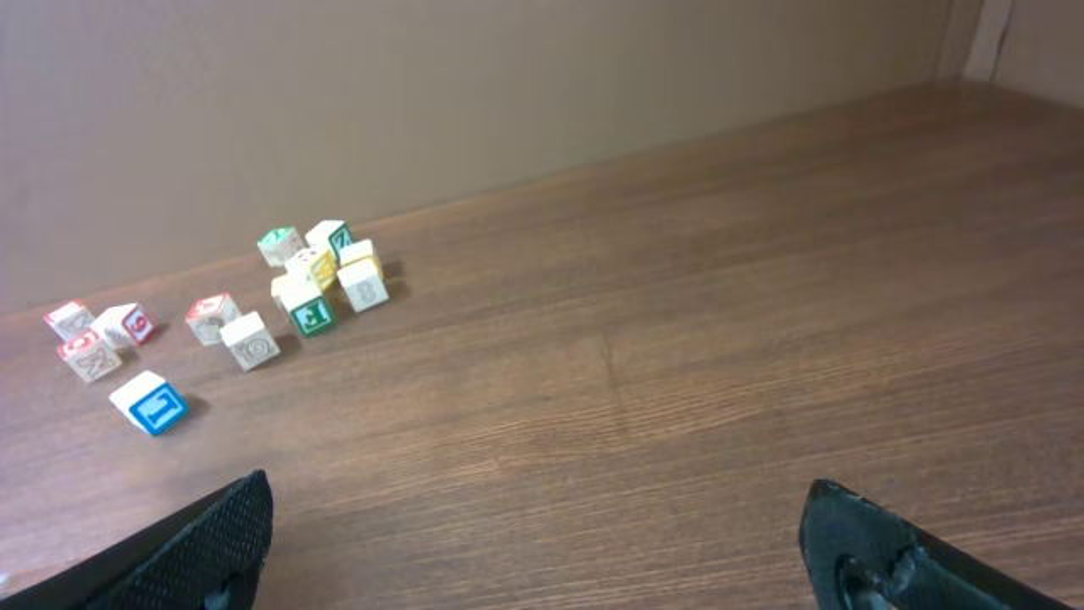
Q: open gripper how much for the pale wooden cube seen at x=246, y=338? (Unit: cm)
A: 3.0
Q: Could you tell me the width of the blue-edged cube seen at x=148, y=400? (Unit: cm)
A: 4.2
